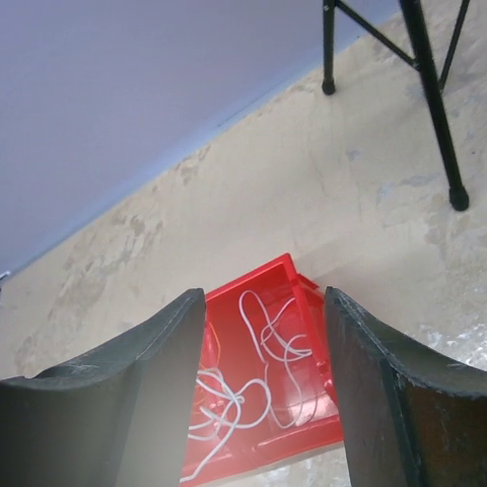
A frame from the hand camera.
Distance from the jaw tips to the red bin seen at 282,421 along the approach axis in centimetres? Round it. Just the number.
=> 5
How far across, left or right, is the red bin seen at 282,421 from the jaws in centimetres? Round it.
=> right by 2
